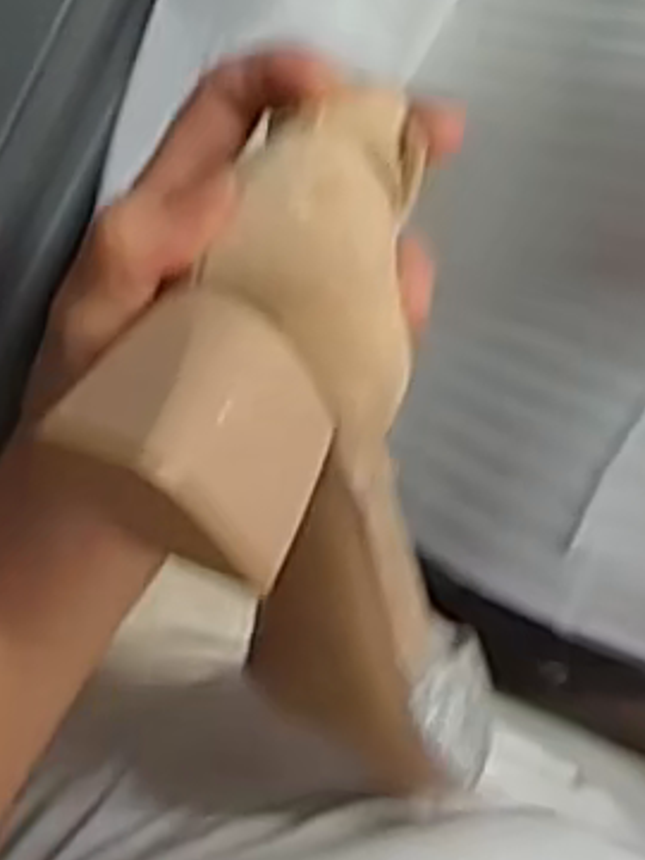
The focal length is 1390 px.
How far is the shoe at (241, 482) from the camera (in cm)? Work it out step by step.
Opposite edges: (340, 90), (417, 793)
Real span across the line of sight ≈ 17.8 cm
Apparent span = √((417 - 340)² + (793 - 90)²) = 707 px
Depth = focal length × real span / apparent span = 1390 × 17.8 / 707 = 35.0 cm
